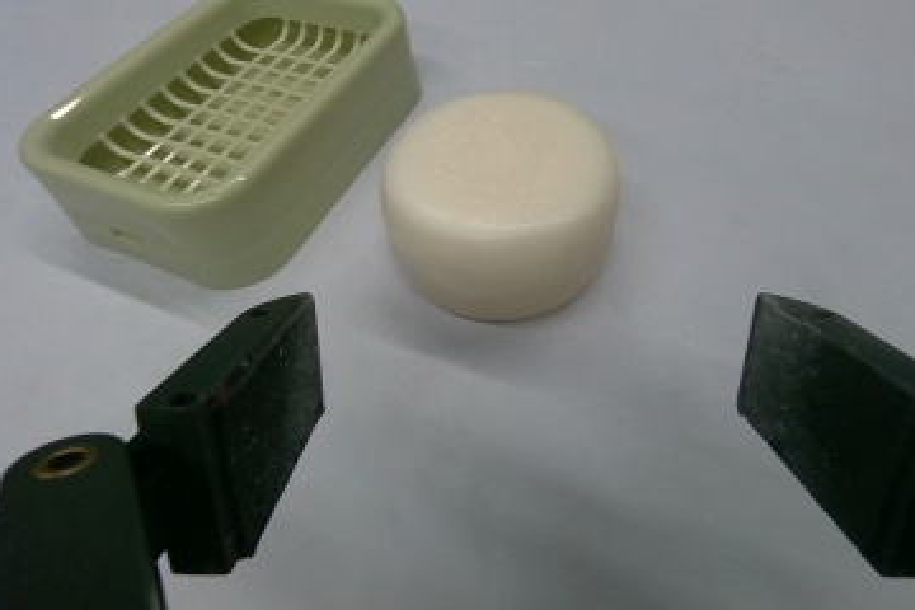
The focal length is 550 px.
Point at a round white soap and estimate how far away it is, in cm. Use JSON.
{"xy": [501, 181], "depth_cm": 14.0}
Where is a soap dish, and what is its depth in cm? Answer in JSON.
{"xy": [199, 156], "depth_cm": 18.3}
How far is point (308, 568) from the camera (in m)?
0.12
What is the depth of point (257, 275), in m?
0.17
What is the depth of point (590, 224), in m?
0.14
